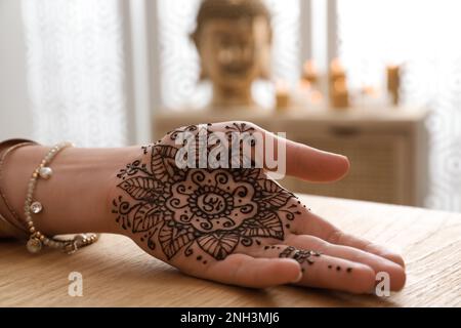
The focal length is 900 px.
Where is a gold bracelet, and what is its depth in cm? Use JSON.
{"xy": [38, 208], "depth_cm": 57.1}
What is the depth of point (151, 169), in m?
0.556
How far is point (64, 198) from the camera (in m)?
0.571
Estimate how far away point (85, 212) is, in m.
0.563
